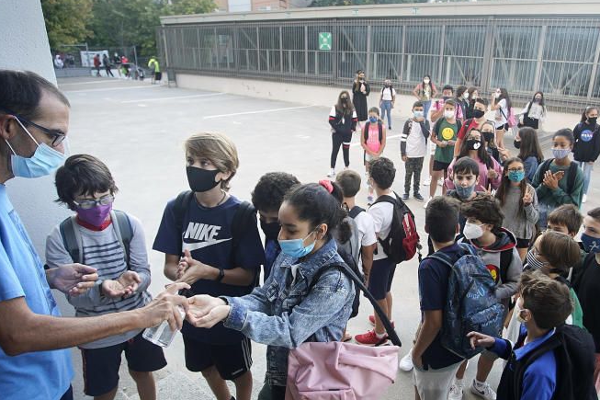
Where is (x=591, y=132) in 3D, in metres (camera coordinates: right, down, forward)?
(4.45, -1.03, 6.24)

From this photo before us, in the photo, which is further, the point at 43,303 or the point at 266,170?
the point at 266,170

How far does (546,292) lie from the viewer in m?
1.75

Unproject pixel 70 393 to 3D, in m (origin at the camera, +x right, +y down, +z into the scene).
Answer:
(-1.06, 0.91, 2.20)

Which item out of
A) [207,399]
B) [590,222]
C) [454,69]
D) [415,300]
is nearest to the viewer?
[590,222]

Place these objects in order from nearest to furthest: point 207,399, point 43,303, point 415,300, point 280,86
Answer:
point 43,303 → point 207,399 → point 415,300 → point 280,86

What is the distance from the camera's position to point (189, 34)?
24.6 meters

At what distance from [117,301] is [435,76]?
1459 centimetres

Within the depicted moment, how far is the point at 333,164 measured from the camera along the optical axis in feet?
27.4

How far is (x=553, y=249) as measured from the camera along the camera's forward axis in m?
2.28

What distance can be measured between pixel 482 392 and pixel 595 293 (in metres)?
1.17

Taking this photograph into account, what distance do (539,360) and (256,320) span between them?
3.91 feet

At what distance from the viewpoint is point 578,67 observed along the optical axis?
11.7 metres

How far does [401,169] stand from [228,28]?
16082mm

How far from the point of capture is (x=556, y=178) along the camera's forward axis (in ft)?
12.6

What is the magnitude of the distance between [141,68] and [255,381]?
1288 inches

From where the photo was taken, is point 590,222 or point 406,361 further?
point 406,361

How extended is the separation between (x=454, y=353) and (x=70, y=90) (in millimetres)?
23586

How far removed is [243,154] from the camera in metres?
10.0

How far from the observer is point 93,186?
229 centimetres

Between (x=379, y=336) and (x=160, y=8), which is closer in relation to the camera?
(x=379, y=336)

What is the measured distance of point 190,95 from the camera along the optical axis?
21.8m

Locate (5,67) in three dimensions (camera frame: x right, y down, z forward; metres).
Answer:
(-1.57, -0.71, 2.69)
